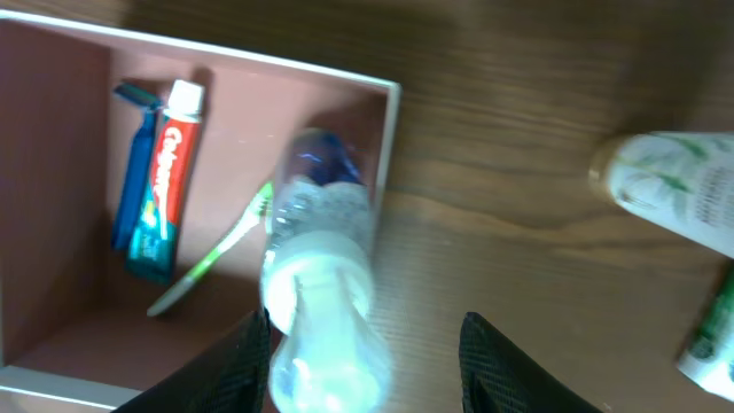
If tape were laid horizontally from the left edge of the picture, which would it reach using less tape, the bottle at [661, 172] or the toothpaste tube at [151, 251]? the toothpaste tube
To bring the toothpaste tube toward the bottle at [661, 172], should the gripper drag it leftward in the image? no
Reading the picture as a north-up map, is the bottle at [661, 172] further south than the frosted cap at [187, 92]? yes
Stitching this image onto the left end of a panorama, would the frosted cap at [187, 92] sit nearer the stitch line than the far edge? no
